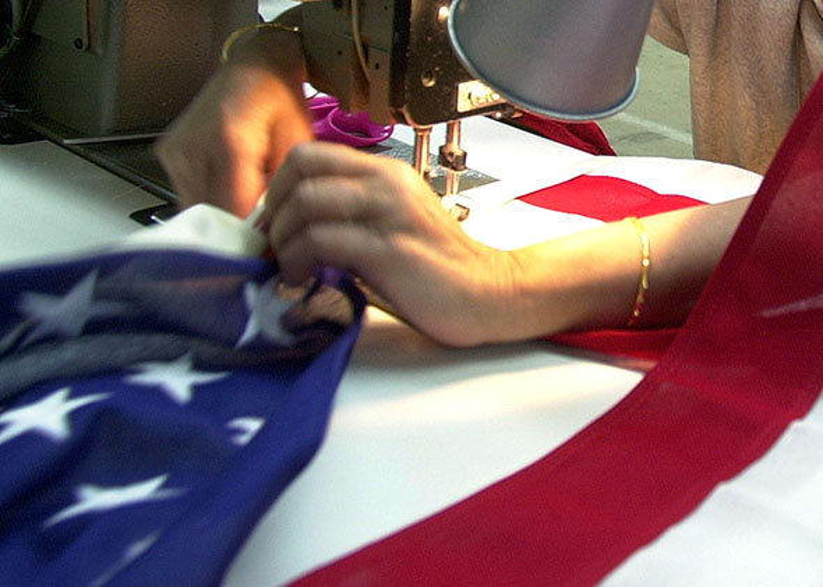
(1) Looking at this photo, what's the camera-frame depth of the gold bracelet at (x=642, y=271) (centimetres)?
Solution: 86.3 cm.
